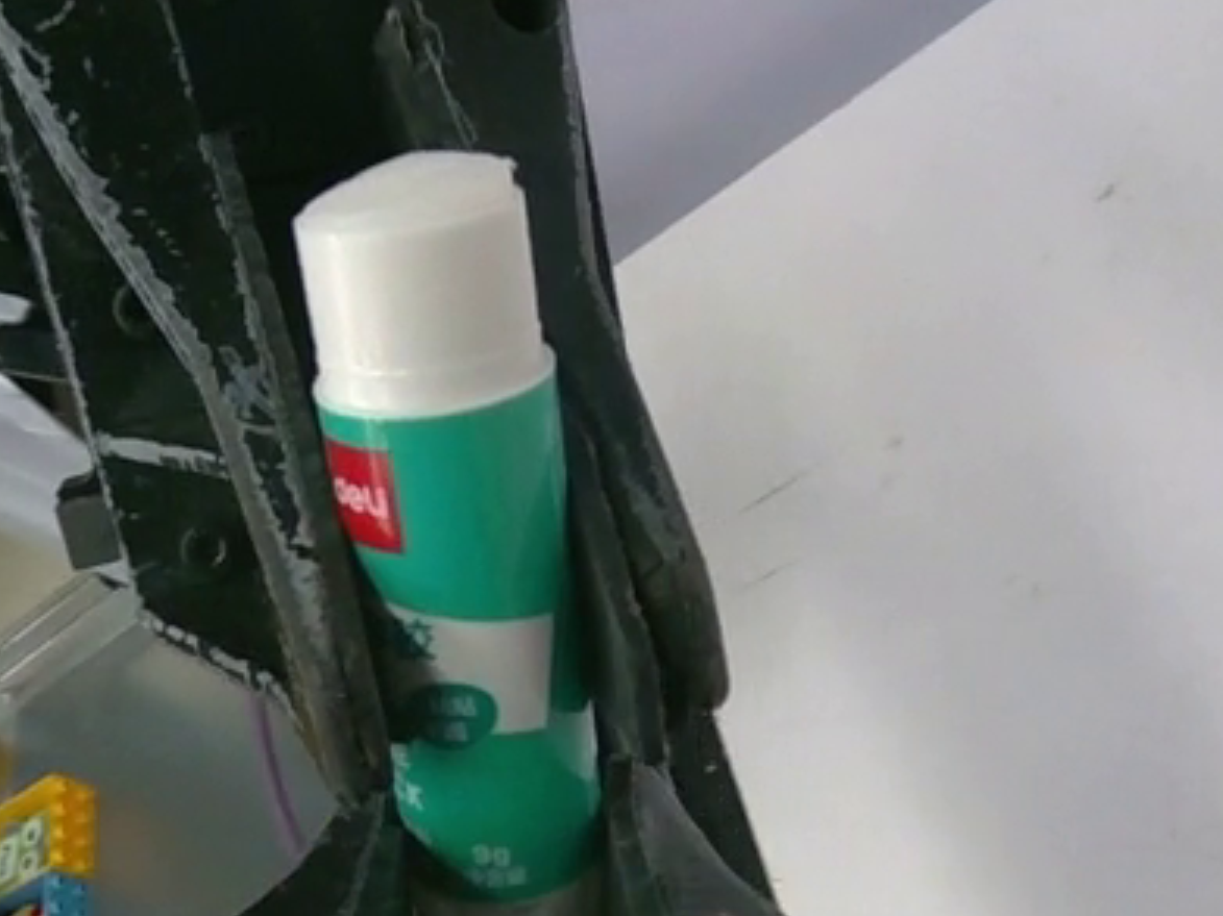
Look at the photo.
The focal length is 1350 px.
the small white cap @ column 411, row 242 grasp width: 1.8 cm
the small white cap @ column 411, row 242 z-depth: 10.3 cm
distance the white-green glue tube @ column 439, row 398 to the small white cap @ column 411, row 242: 1.2 cm
